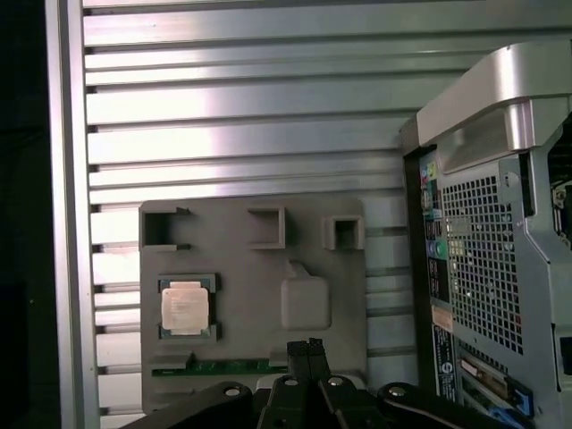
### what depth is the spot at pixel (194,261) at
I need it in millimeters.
Roughly 344 millimeters

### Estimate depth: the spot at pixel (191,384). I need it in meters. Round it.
Roughly 0.34 meters

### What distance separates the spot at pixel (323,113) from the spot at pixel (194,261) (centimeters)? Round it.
Roughly 19 centimeters

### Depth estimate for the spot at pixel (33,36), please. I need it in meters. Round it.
Roughly 1.18 meters

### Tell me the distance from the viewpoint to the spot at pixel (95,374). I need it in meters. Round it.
Roughly 0.34 meters

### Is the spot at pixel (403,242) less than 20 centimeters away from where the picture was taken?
No

